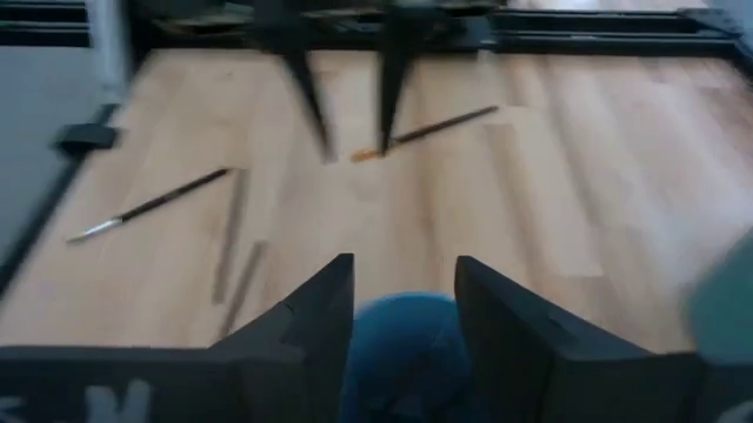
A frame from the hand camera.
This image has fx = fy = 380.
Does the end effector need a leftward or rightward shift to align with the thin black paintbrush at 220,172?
left
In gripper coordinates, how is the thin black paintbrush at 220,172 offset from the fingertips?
left: 15.6 cm / down: 3.4 cm / forward: 25.4 cm
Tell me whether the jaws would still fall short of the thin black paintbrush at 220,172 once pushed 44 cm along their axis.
no
